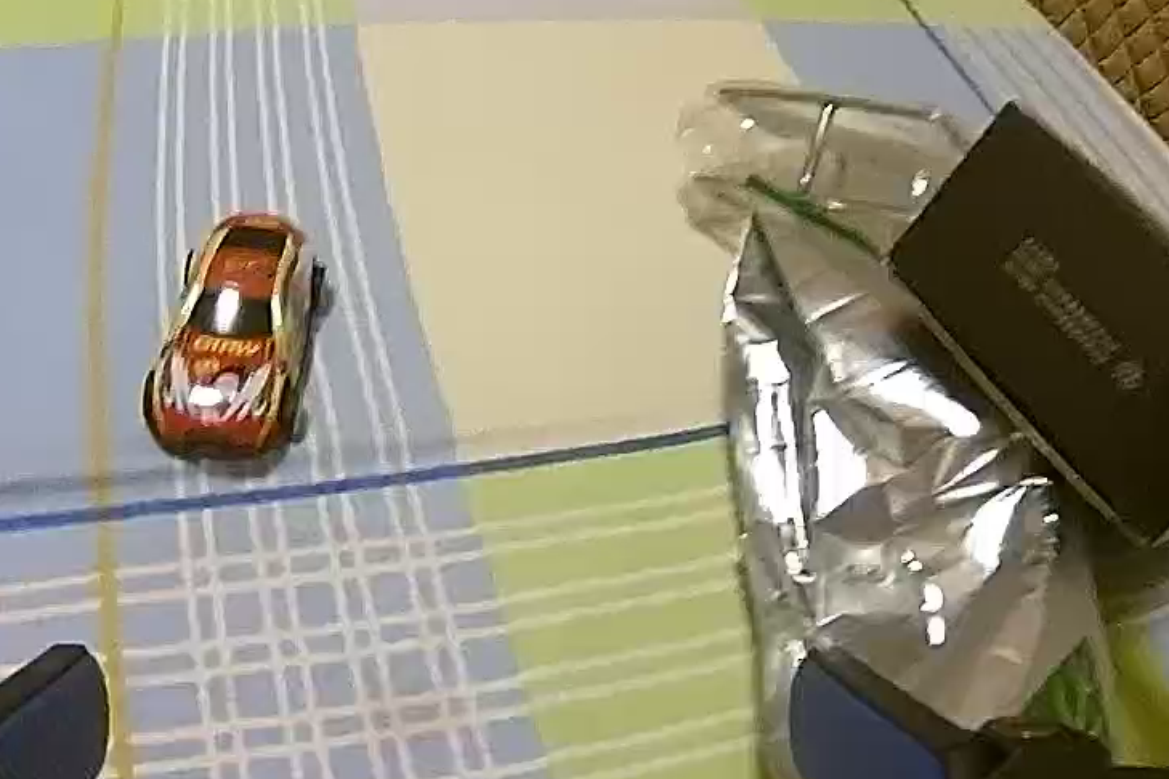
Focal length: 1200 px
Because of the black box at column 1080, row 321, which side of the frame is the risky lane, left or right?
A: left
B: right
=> B
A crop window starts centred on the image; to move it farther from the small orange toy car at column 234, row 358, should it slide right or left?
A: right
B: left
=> A
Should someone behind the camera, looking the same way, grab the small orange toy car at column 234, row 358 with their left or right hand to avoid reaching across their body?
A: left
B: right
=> A
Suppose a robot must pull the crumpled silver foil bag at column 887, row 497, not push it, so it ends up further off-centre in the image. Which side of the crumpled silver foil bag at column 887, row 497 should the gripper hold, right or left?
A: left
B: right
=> B
